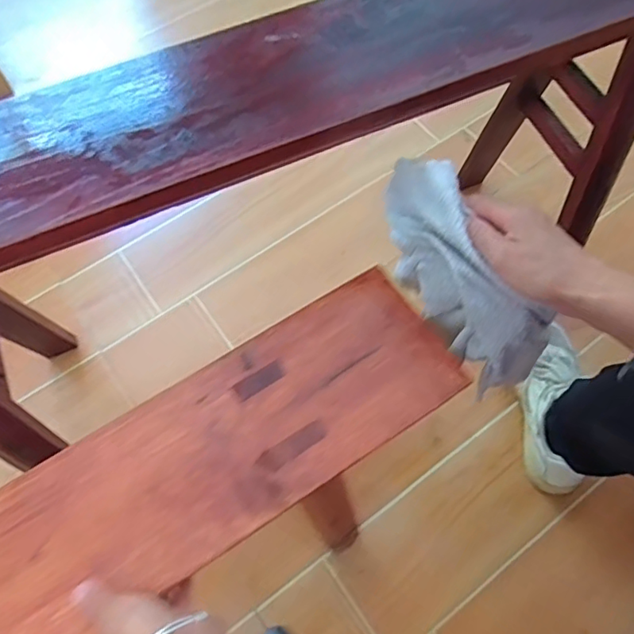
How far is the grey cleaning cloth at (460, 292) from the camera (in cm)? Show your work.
Opposite edges: (391, 174), (529, 374)
Real span: about 20.3 cm
Span in pixels = sqrt((529 - 391)^2 + (374 - 174)^2) = 243 px
Focal length: about 550 px
Distance from the camera = focal length * real span / span in pixels = 550 * 20.3 / 243 = 45.9 cm
